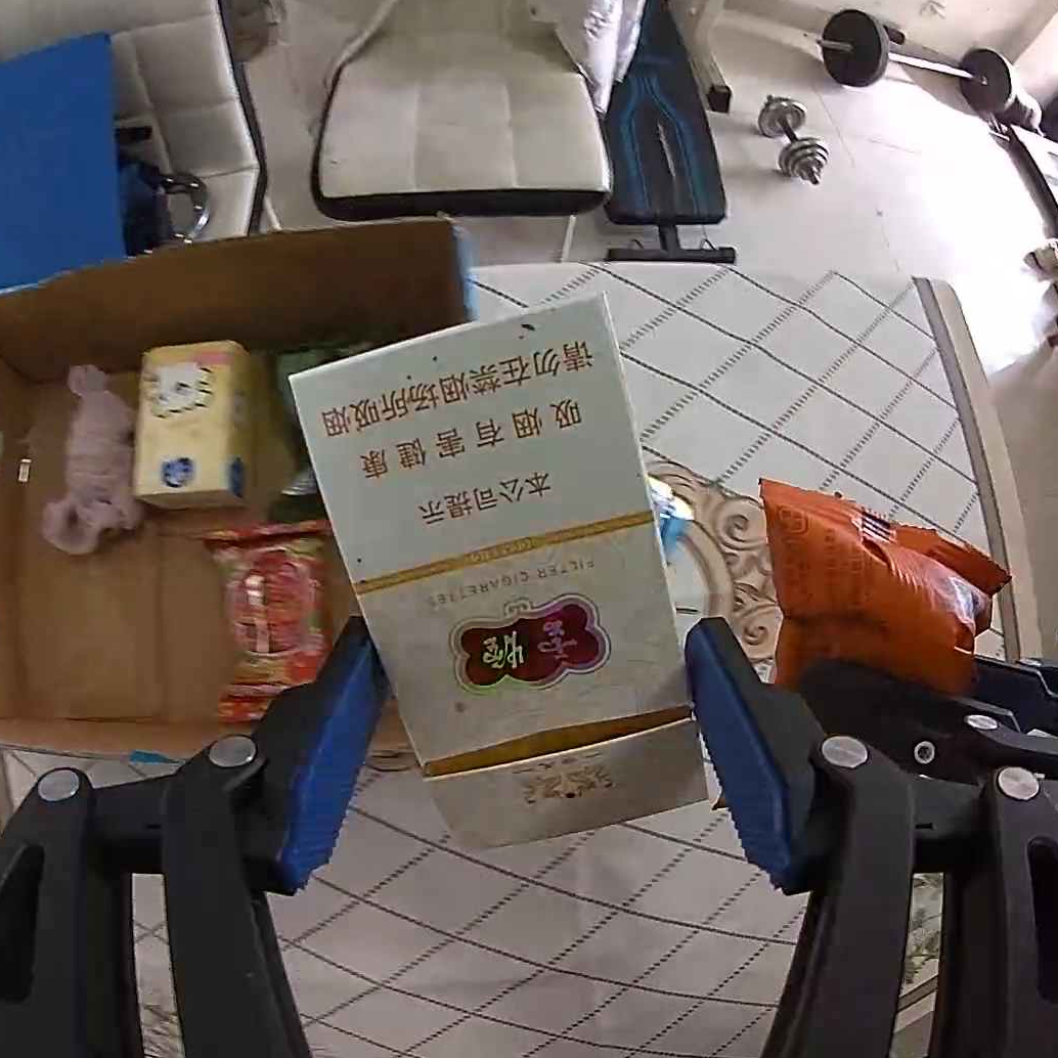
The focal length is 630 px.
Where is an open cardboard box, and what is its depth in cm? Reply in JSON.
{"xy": [18, 586], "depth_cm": 31.2}
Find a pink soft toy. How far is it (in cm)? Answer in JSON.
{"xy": [95, 453], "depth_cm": 32.6}
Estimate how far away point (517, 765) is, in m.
0.110
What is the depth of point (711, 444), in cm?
43.3
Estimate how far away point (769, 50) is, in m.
1.640
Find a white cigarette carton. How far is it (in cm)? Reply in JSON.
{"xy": [499, 545], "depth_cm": 10.4}
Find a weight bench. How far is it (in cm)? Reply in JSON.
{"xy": [663, 126], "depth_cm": 126.2}
